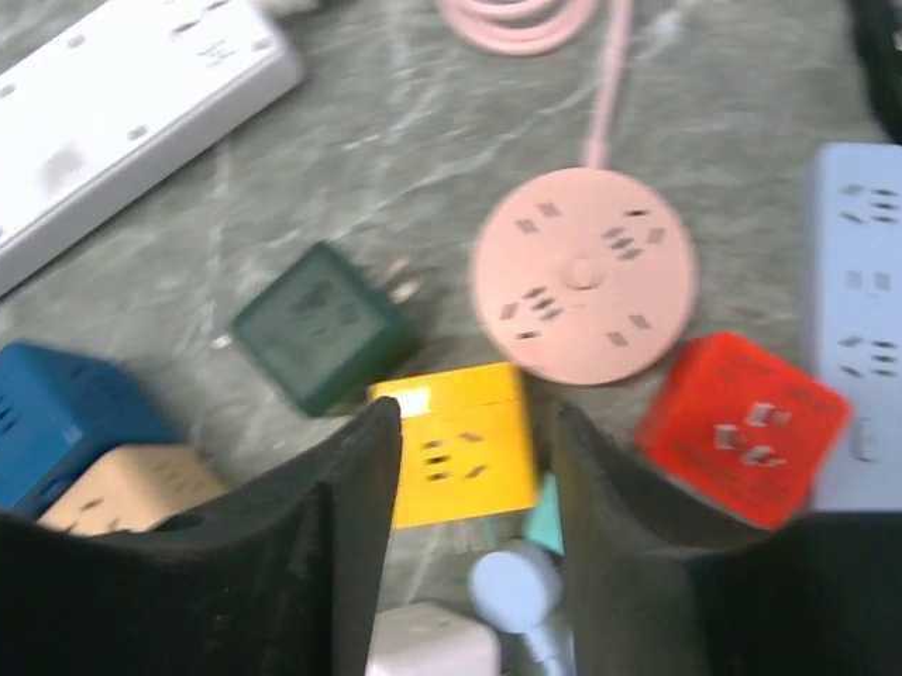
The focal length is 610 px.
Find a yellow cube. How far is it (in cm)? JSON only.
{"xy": [468, 475], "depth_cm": 24.0}
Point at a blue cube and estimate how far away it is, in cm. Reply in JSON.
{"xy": [50, 407], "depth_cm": 24.9}
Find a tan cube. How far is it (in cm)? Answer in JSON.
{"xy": [145, 482], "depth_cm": 25.8}
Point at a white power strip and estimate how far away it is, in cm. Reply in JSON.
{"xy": [128, 95], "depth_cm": 29.3}
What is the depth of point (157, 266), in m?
0.317
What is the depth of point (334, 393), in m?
0.253
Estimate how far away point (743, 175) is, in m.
0.308
